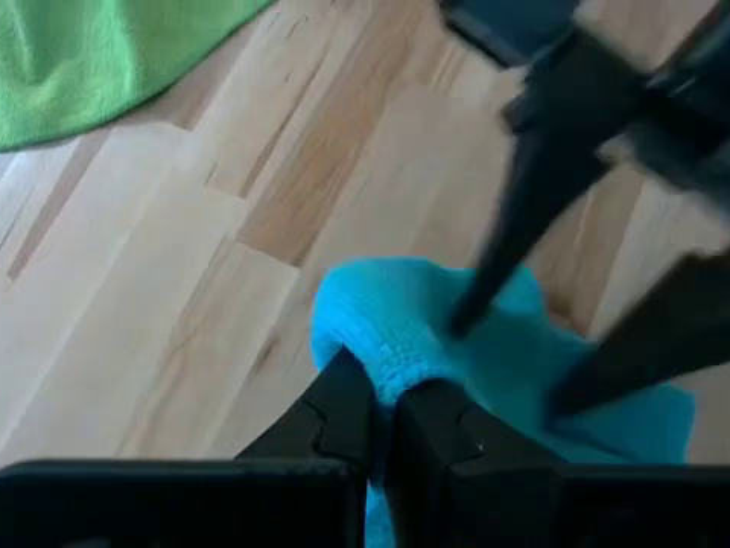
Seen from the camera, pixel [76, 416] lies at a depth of 22.2 centimeters.
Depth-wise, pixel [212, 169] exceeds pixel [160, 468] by 22.1 centimeters.
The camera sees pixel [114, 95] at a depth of 26.2 centimeters.
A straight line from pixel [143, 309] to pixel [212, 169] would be 8.0 centimeters long.
